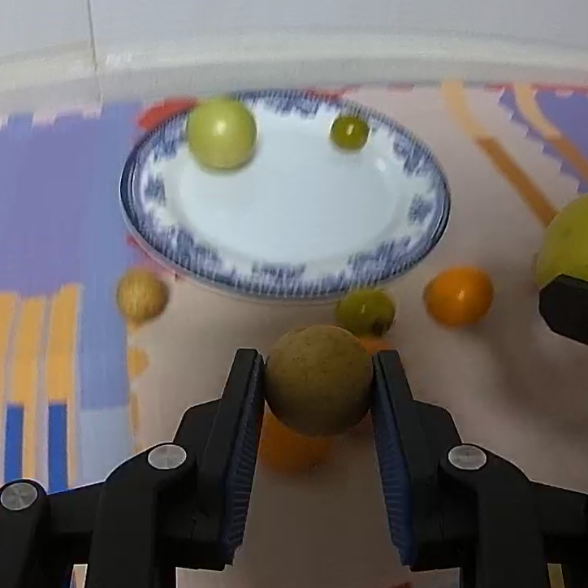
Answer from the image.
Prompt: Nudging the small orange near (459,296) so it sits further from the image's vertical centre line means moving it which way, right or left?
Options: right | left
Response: right

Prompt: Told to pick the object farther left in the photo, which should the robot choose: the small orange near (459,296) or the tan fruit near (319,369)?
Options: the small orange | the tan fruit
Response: the tan fruit

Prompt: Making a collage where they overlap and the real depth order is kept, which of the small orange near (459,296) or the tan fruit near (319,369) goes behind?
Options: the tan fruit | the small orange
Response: the small orange

